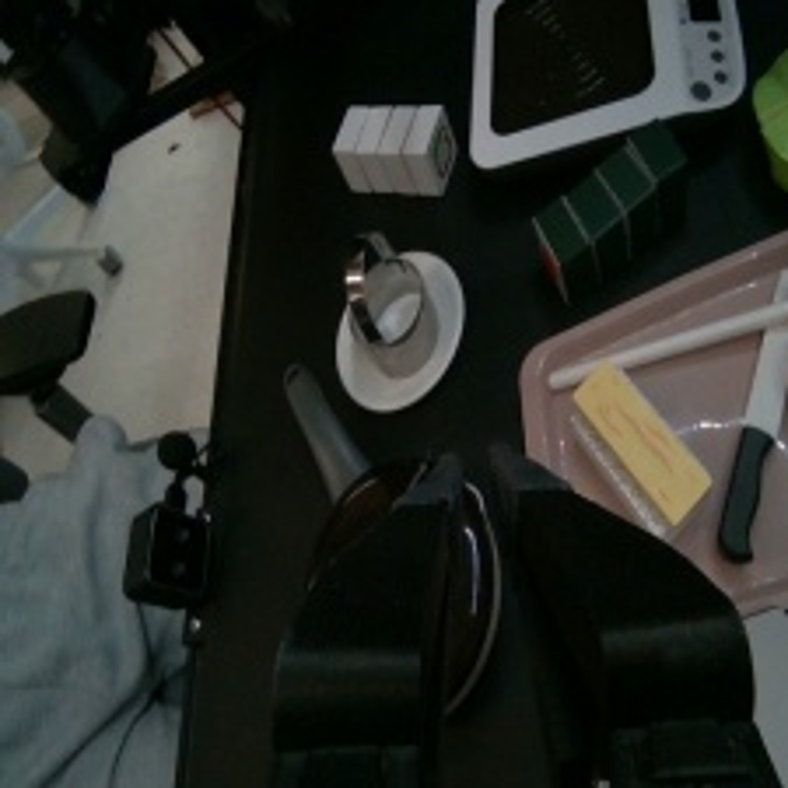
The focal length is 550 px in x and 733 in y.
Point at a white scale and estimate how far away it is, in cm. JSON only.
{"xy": [604, 54], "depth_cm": 38.1}
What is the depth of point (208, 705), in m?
0.347
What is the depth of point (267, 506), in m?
0.387
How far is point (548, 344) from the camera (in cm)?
34.1
